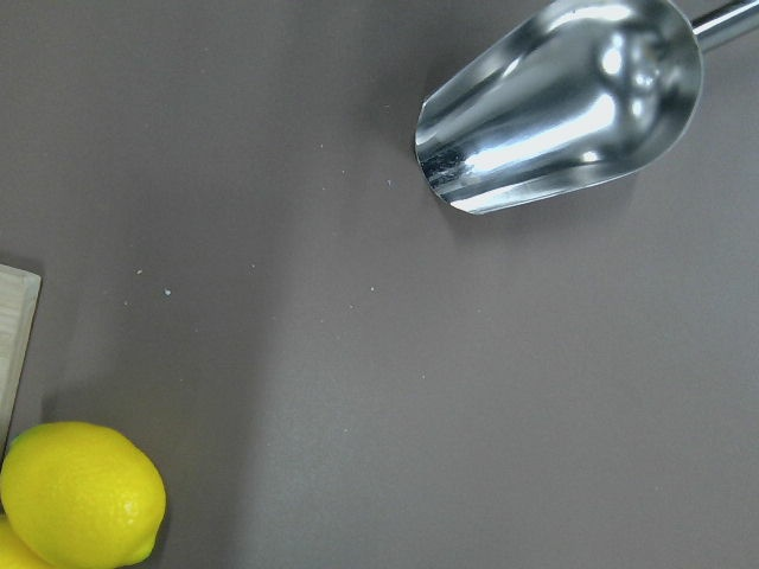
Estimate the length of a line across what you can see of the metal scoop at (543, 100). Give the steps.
True size: about 15.0 cm
Edge pixels: (415, 134), (702, 60)
Apparent size = sqrt((702 - 415)^2 + (134 - 60)^2) = 296 px
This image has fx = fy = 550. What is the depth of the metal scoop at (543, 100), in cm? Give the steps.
Depth = focal length * true size / apparent size = 550 * 15.0 / 296 = 27.9 cm
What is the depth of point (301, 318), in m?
0.326
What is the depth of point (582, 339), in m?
0.336
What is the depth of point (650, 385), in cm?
34.0
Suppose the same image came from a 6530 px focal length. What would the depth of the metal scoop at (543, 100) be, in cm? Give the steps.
Depth = focal length * true size / apparent size = 6530 * 15.0 / 296 = 330.9 cm
